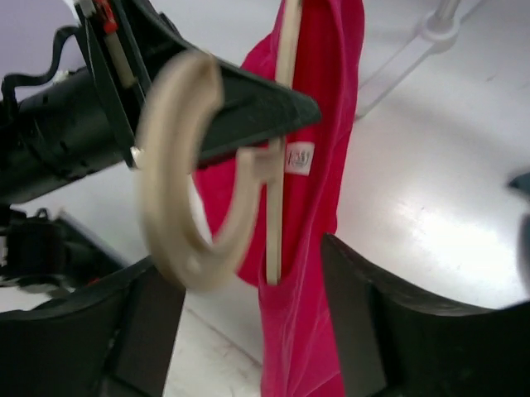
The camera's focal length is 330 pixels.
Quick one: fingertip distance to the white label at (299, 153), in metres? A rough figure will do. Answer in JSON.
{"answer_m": 0.07}
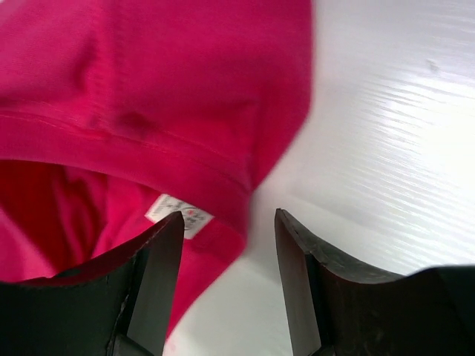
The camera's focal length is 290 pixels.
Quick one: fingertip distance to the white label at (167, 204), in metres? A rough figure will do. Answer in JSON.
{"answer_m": 0.04}
